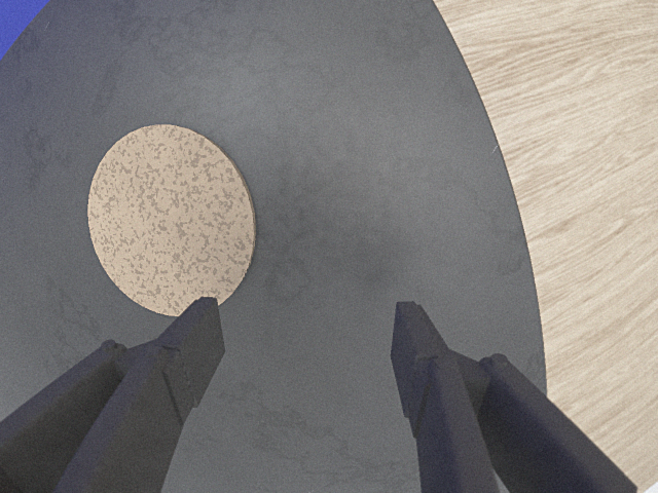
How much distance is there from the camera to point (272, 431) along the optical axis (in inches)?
7.29

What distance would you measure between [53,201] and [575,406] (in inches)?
74.42

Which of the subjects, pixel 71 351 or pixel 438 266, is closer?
pixel 438 266

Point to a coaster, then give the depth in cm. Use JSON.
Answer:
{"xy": [171, 218], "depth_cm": 14.2}

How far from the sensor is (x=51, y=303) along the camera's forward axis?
16.6 cm

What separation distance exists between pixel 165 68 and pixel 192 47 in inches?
0.66

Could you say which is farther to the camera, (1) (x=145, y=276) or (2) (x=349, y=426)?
(2) (x=349, y=426)

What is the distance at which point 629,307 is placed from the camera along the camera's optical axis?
0.993 m

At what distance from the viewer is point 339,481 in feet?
0.658

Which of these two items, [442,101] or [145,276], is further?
[145,276]

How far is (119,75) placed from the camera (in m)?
0.126

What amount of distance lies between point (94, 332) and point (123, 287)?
0.055m

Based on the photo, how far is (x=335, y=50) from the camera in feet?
0.403

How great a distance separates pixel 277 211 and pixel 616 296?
4.900ft

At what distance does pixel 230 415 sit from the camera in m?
0.183

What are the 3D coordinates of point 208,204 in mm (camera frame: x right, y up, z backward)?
(-55, 19, -140)

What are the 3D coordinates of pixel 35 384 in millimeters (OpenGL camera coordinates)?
(-271, -128, -196)

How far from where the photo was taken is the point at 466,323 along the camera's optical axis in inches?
6.21
